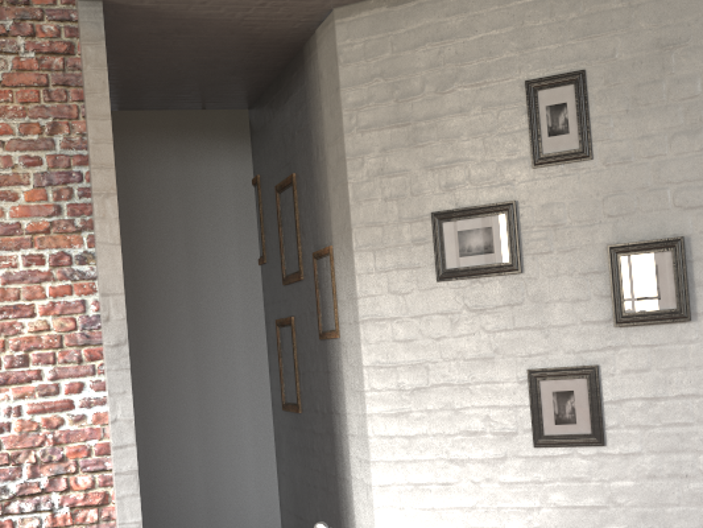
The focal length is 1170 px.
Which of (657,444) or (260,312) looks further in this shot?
(260,312)

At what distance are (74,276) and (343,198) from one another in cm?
128

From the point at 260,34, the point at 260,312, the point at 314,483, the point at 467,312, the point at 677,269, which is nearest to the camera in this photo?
the point at 677,269

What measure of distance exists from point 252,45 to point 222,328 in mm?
2149

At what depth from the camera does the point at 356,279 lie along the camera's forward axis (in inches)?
217

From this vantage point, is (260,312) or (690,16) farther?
(260,312)

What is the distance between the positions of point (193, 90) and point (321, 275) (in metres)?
1.65

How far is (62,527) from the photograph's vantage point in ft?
16.9

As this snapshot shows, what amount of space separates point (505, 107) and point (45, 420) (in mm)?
2415

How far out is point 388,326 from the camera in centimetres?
541

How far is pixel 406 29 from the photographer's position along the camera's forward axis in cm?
537

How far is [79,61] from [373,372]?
1918mm

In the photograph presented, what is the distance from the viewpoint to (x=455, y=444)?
5.21m

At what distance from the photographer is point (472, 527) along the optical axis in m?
5.16

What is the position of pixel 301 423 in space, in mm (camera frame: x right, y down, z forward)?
(-292, 935, 6896)

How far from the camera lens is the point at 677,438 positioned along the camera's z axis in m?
4.65

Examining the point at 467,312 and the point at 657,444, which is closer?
the point at 657,444

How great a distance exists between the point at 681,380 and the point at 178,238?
12.9 feet

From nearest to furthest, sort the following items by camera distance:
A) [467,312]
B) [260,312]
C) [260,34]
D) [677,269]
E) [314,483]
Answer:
[677,269] < [467,312] < [260,34] < [314,483] < [260,312]

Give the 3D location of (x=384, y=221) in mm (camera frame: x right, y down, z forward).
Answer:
(155, -197, 5428)

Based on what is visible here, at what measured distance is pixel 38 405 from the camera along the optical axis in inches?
204

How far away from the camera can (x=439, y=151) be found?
5.27 meters

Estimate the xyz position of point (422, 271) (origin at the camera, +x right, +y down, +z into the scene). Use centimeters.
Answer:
(33, 3, 531)
